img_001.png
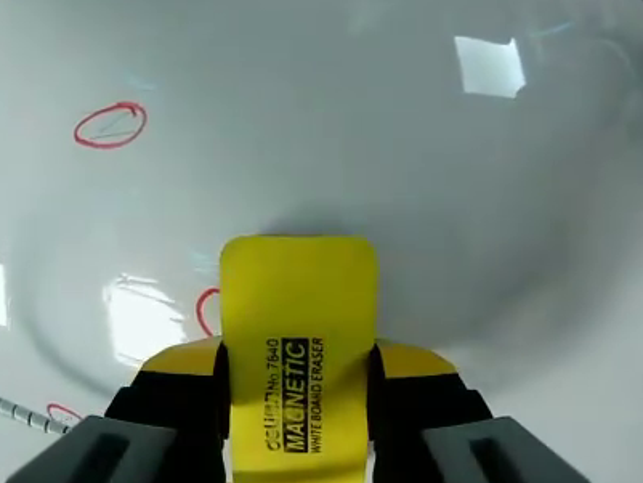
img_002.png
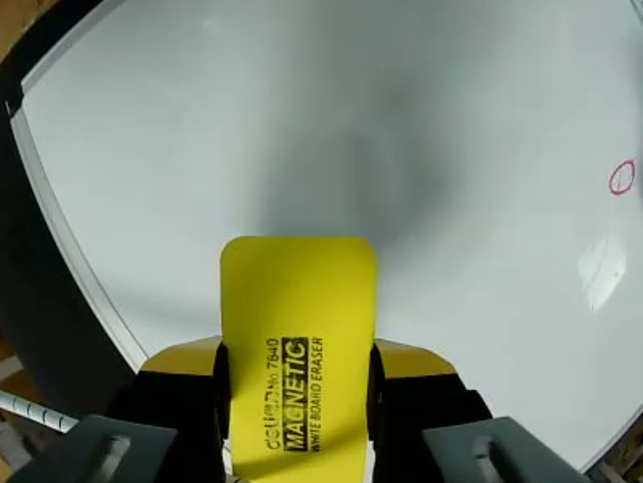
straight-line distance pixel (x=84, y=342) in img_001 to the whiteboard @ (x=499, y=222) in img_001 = 19.5 centimeters
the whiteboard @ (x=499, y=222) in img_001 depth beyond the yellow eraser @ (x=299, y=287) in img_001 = 3.3 centimeters
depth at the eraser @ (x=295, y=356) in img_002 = 9.4 centimeters
